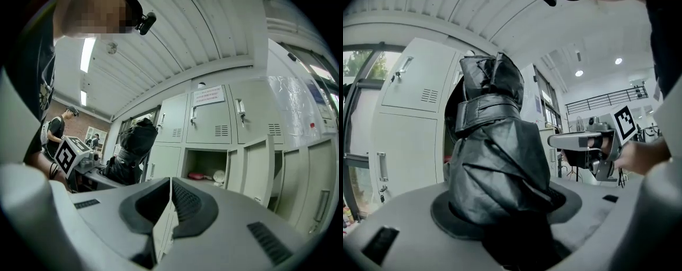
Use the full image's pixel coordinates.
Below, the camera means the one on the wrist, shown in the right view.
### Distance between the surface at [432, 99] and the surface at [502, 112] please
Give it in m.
Approximately 0.41 metres

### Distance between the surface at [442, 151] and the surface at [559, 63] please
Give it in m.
Approximately 5.66 metres

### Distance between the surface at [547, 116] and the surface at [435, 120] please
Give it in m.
Approximately 3.49 metres

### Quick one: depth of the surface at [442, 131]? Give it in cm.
Approximately 32 centimetres

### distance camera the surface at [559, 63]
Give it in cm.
Approximately 347 centimetres

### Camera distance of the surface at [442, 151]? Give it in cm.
Approximately 30 centimetres

